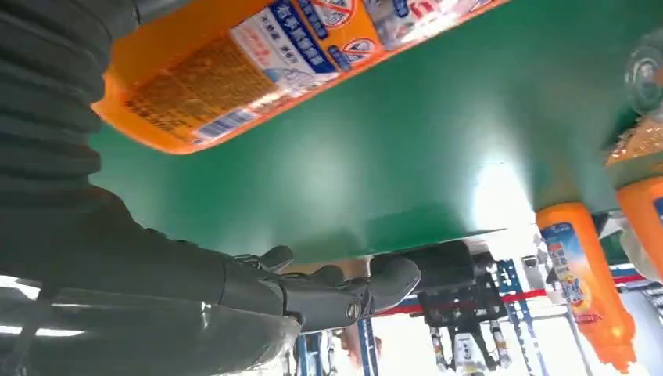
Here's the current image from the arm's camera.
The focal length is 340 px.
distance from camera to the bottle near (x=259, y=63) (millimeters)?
about 150 millimeters
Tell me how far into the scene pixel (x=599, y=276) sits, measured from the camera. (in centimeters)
about 57.3 centimeters
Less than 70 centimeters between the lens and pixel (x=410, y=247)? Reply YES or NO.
NO
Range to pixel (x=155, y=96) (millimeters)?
about 157 millimeters
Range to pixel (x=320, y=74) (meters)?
about 0.157 meters
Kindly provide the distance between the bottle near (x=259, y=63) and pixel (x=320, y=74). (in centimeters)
about 2.8 centimeters
